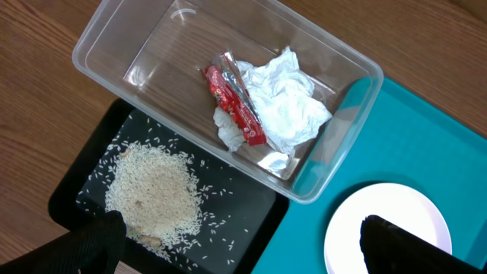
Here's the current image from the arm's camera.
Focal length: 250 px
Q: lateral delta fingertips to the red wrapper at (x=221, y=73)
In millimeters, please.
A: left by 31mm
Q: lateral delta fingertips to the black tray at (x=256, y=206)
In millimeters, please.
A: right by 17mm
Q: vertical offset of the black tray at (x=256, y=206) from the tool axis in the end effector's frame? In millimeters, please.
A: down by 178mm
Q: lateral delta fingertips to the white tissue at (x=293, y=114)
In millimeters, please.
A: right by 68mm
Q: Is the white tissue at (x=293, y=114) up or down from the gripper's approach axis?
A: down
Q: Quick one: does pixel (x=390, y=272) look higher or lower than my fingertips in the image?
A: lower
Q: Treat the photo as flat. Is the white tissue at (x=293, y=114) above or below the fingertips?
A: above
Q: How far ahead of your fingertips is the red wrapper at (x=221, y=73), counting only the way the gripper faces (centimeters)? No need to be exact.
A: approximately 26cm
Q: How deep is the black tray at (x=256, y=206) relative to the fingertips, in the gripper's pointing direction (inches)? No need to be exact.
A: approximately 8in
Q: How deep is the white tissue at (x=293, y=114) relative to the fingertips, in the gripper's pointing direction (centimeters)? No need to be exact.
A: approximately 26cm
